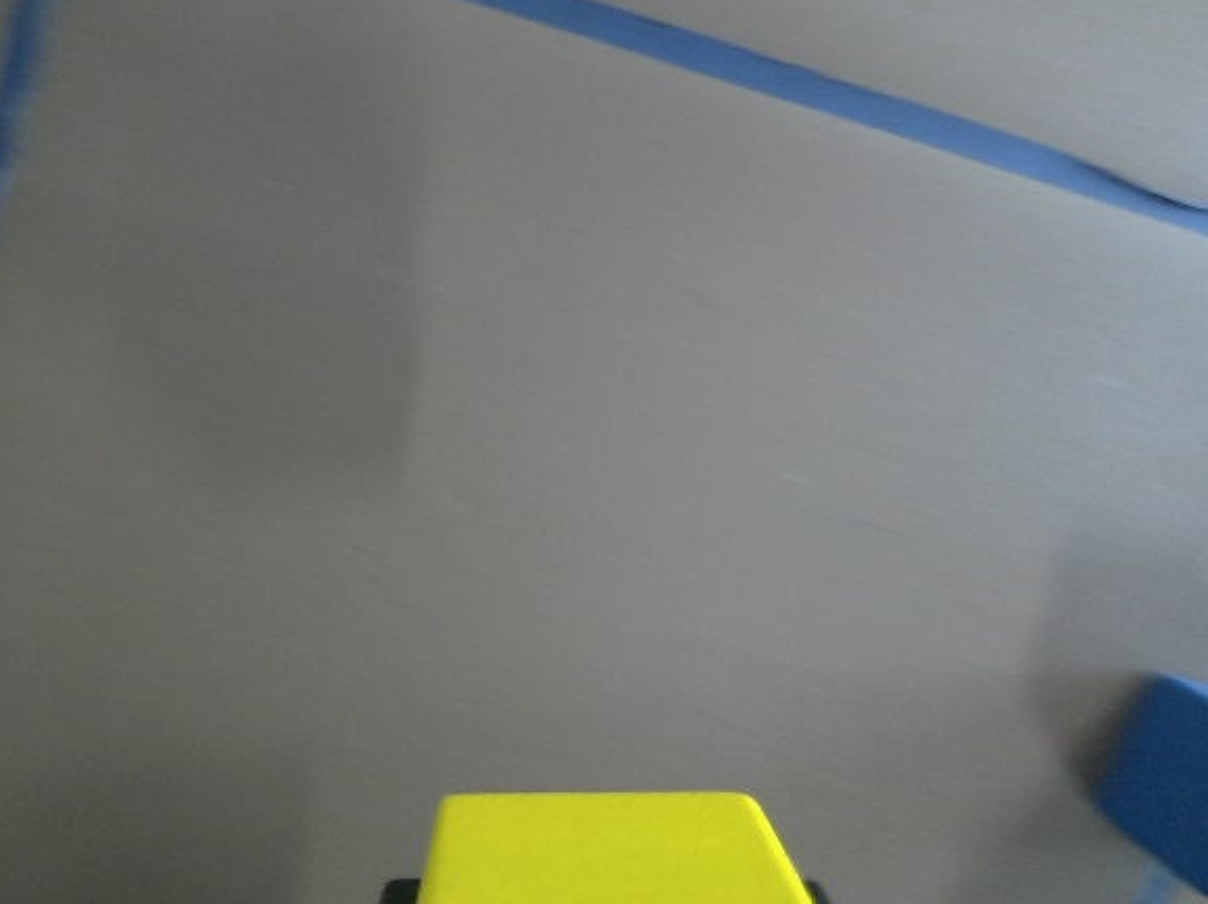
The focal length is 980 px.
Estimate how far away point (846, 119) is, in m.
0.290
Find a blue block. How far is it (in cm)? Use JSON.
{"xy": [1154, 789], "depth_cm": 32.0}
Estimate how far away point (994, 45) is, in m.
0.293
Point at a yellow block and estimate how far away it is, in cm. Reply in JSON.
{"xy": [620, 846], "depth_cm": 13.4}
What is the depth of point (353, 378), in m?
0.280
